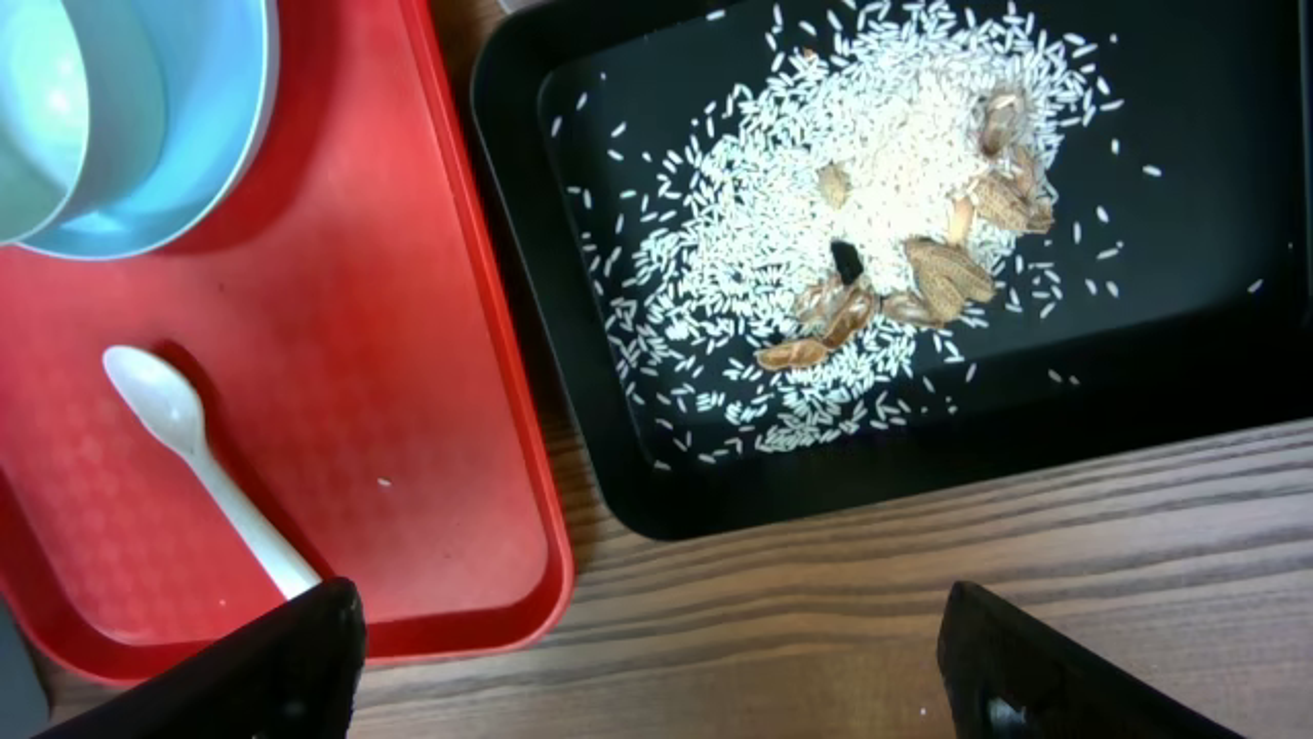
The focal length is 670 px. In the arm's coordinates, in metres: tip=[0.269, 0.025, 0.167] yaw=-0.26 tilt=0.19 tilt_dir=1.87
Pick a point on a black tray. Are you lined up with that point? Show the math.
Black tray: at (1149, 391)
Where the gripper would land: (697, 340)
Gap right in the image ≈ 0.168 m
Gap up in the image ≈ -0.013 m
Image right, in the arm's axes = (cos(yaw), sin(yaw)) = (cos(-0.26), sin(-0.26)) = (0.966, -0.257)
Image up, in the arm's axes = (-sin(yaw), cos(yaw)) = (0.257, 0.966)
Move = gap right * image right + gap up * image up = 0.168 * (0.966, -0.257) + (-0.013) * (0.257, 0.966) = (0.159, -0.056) m
Target = tip + move = (0.269, 0.025) + (0.159, -0.056) = (0.428, -0.031) m
Distance to move = sqrt(0.159^2 + (-0.056)^2) = 0.169 m
Lined up (within 0.02 m)? 0.169 >= 0.02, so no
